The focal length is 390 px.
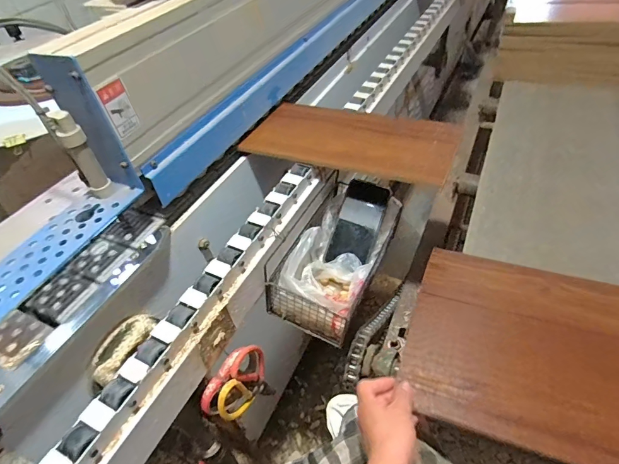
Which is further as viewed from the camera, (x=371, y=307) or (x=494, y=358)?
(x=371, y=307)

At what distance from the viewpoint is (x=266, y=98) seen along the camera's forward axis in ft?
2.434

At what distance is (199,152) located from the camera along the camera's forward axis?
1.997ft

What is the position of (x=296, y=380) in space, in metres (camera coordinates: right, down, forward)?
(-0.042, 0.499, 1.301)

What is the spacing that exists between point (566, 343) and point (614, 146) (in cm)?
72.6

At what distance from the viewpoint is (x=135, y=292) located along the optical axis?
523 mm

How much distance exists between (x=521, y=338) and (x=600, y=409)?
10.8cm

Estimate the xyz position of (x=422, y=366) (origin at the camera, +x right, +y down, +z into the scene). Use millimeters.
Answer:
(148, 176, 507)

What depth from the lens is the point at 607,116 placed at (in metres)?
1.062

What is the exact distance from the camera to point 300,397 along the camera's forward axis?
128.8 centimetres

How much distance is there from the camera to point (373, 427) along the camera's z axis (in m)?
0.422

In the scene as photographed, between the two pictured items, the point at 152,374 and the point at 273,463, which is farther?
the point at 273,463

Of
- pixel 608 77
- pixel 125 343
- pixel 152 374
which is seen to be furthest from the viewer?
pixel 608 77

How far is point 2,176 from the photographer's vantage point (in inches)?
36.17

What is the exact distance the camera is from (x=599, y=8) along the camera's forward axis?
1430mm

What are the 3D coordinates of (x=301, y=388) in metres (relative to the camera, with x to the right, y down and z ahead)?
(-0.028, 0.524, 1.302)

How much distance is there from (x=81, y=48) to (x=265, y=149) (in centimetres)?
28.9

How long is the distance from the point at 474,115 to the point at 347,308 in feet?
3.222

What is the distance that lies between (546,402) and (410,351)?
0.164 meters

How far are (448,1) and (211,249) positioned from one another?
47.72 inches

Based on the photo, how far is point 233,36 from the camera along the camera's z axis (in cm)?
68.5

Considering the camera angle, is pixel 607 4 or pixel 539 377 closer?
pixel 539 377

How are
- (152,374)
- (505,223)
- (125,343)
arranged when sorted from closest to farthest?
(152,374)
(125,343)
(505,223)
